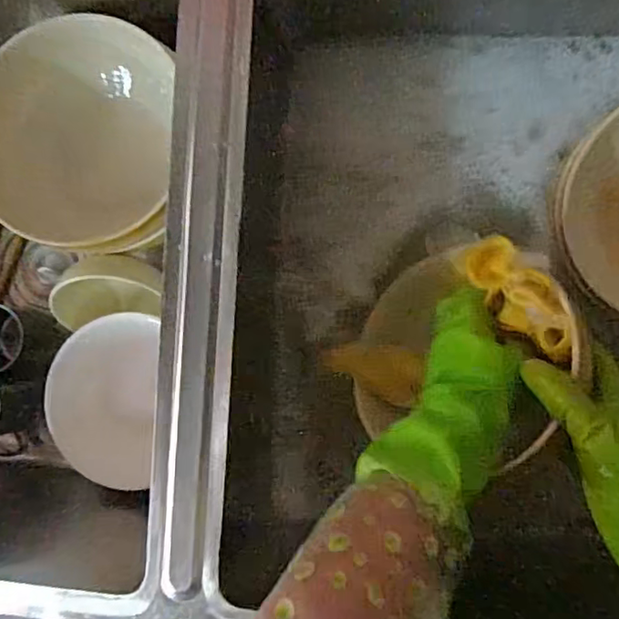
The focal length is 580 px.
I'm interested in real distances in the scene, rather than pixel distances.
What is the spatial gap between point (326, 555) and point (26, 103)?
1.528 feet

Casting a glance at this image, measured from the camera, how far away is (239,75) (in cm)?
39.6

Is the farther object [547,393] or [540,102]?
[540,102]

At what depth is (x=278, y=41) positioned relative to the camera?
1.614 feet

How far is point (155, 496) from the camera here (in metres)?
0.405

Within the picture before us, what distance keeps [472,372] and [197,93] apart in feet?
0.937

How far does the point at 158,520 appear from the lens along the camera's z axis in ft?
1.332

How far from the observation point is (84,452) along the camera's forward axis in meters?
0.620

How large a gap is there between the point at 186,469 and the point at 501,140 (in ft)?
1.226

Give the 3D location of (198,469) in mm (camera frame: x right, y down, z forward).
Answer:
(-75, 108, 399)

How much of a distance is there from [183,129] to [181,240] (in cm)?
7.4

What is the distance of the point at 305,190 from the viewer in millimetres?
535

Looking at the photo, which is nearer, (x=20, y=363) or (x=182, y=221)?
(x=182, y=221)

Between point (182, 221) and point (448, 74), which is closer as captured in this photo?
point (182, 221)

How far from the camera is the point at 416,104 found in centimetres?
51.3

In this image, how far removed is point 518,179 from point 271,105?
0.738ft

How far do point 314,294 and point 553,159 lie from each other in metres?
0.244

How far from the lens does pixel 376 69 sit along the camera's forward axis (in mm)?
512

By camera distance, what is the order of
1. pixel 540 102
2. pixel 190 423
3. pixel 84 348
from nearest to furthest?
pixel 190 423 → pixel 540 102 → pixel 84 348

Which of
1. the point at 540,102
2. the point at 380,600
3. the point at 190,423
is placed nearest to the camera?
the point at 380,600

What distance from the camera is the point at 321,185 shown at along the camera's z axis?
535 mm

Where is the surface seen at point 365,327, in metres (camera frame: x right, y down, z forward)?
(0.053, 0.017, 0.553)

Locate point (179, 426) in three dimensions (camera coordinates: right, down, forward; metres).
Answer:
(-0.088, 0.079, 0.401)
